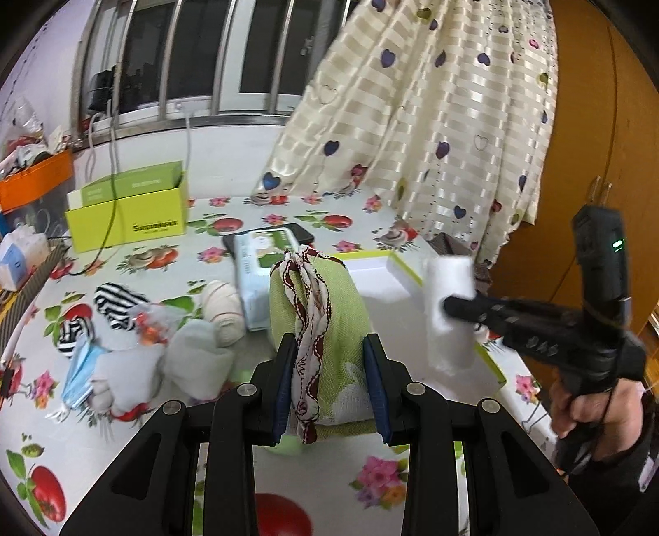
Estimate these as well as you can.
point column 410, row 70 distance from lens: 44.3 cm.
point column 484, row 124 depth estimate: 56.4 cm.
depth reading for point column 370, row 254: 40.6 cm.
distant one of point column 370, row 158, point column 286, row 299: Point column 370, row 158.
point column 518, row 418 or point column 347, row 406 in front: Point column 347, row 406.
